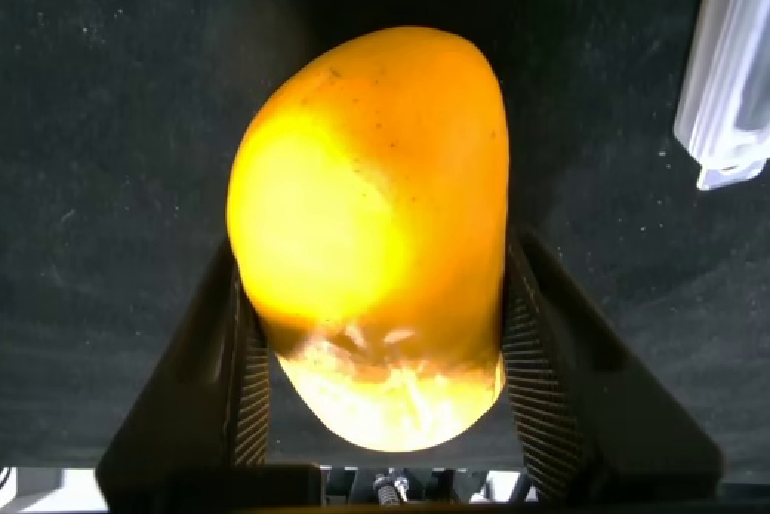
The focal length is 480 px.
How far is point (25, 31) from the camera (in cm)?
8.8
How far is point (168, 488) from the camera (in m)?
0.063
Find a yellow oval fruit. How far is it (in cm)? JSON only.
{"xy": [367, 185], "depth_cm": 7.1}
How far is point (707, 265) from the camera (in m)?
0.161
